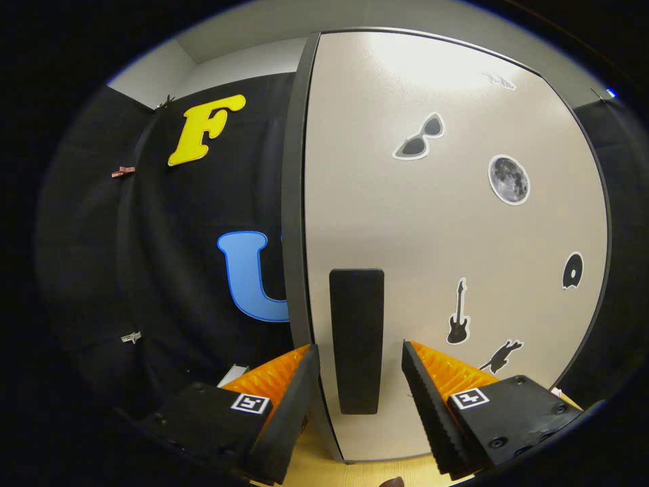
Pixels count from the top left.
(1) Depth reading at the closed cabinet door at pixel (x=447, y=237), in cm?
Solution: 13.8
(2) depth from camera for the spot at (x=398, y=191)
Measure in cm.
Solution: 14.0
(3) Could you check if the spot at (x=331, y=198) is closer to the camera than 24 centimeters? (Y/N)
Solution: Y
